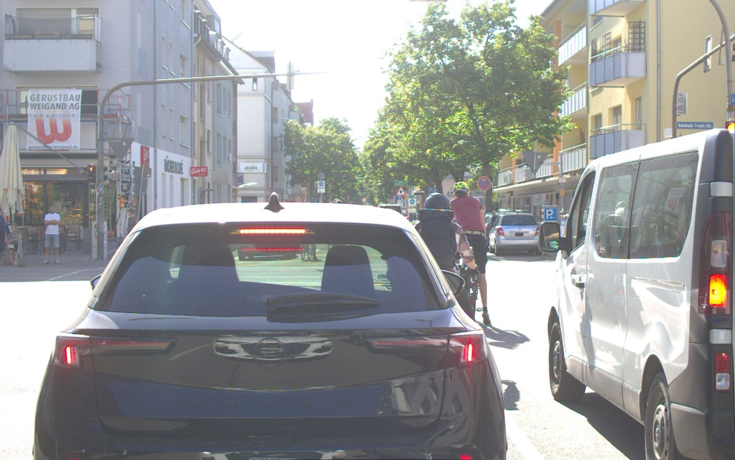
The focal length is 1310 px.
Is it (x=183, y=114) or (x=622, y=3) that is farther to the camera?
(x=183, y=114)

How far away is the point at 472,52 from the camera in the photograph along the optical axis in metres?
56.1

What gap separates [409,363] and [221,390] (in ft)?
2.16

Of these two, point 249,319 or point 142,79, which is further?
point 142,79

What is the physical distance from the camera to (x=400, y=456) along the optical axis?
449cm

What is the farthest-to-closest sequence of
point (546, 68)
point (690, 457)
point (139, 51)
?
point (546, 68), point (139, 51), point (690, 457)

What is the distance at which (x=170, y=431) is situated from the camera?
445 centimetres

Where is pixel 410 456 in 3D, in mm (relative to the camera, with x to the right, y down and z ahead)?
(155, 785, 4496)

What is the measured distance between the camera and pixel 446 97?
54772mm

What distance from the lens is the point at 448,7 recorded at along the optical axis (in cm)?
5665

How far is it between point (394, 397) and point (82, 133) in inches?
1619

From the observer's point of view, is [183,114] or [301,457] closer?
[301,457]

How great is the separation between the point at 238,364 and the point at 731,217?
9.23 feet

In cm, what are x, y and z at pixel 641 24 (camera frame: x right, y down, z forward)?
(1065, -768, 5067)

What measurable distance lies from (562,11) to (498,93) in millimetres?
18447

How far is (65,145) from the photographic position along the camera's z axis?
44.4 m

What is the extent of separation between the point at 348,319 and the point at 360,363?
0.17m

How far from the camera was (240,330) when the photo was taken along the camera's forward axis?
15.0ft

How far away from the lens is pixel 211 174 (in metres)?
62.4

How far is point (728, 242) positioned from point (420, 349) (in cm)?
226

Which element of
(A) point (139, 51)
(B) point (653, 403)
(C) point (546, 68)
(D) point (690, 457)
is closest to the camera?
(D) point (690, 457)

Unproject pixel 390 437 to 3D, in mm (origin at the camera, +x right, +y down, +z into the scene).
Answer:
(88, 717, 4473)

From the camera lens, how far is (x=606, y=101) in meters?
58.0
